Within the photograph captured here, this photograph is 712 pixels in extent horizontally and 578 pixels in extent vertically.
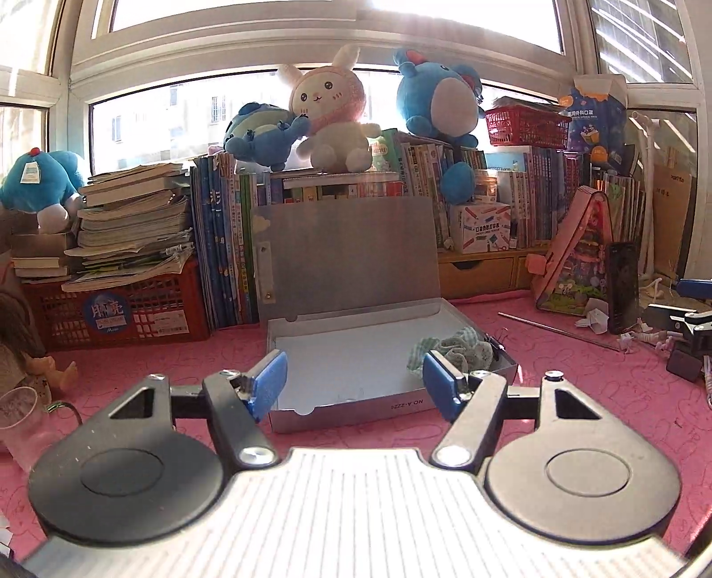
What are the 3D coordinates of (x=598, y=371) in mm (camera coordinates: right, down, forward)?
(359, 135, 382)

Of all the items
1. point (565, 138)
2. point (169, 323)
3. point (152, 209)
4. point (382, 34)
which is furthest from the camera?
point (565, 138)

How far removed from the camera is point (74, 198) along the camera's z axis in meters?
0.403

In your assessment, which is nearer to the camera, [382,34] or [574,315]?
[574,315]

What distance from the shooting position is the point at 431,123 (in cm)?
59.7

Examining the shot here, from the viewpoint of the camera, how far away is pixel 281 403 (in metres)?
0.369

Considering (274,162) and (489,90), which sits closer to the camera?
(274,162)

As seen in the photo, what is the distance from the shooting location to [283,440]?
313 mm

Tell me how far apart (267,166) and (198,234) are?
17.5cm

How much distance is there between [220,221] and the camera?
492 millimetres

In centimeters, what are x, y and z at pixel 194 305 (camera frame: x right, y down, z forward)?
(-26.4, 4.1, 50.1)

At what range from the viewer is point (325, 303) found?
1.814 feet

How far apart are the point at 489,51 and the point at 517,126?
9.70 inches

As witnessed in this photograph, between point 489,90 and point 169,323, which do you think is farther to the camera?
point 489,90

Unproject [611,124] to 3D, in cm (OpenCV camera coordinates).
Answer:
(68.0, -41.4, 61.6)

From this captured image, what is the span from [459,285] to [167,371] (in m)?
0.543

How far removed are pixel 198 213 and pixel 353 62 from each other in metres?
0.453

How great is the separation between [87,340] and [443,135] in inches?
31.92

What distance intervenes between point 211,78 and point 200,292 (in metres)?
0.494

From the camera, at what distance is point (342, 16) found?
1.824 feet

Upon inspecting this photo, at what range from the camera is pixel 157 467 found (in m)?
0.049

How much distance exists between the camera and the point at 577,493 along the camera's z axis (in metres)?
0.041

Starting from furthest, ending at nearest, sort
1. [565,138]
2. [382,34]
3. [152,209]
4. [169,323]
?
[565,138] → [382,34] → [169,323] → [152,209]
